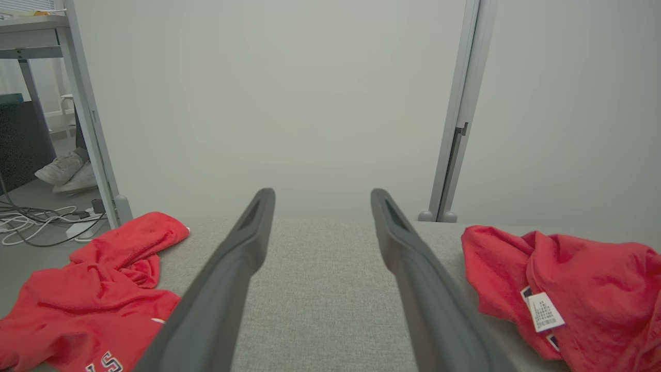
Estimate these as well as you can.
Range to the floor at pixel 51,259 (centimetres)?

Estimated at 87.6 cm.

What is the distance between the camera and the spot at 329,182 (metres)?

Around 0.731 m.

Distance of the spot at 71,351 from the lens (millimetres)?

Maybe 196 mm.

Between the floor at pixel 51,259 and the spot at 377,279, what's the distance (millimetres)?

It comes to 1239 mm.

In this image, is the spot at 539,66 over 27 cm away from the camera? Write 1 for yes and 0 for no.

1

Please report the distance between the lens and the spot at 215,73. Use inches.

25.4 in from the camera.

